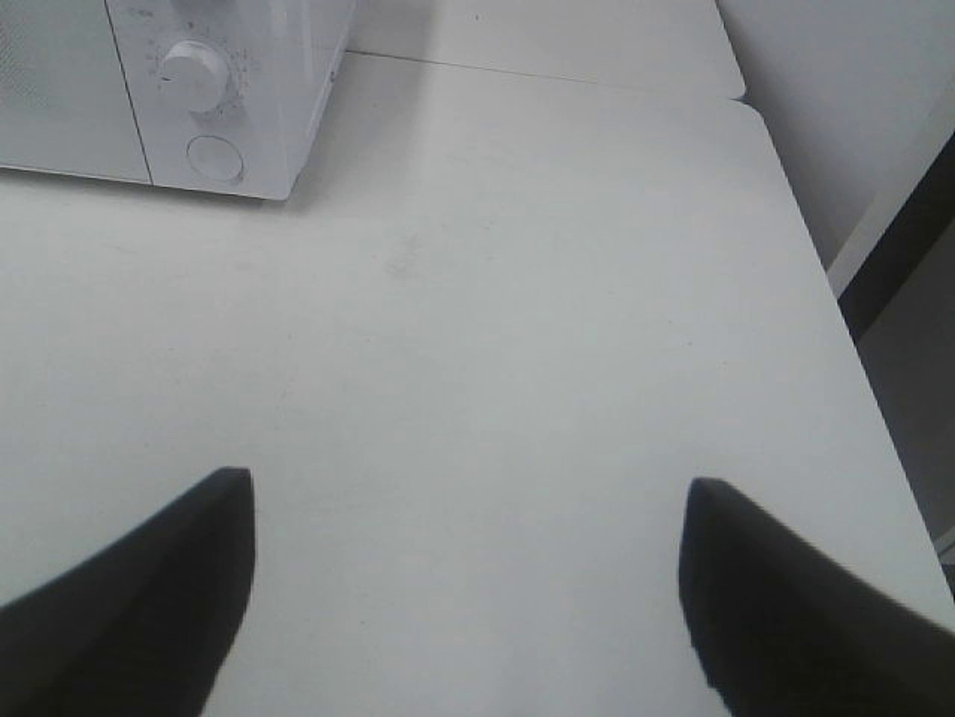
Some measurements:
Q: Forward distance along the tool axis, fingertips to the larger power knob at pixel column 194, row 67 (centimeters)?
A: 35.4
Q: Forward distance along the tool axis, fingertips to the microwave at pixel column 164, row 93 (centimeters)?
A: 36.2
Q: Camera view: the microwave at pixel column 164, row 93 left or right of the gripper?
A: left
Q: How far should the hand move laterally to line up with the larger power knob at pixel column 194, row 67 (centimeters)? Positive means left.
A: 15.3
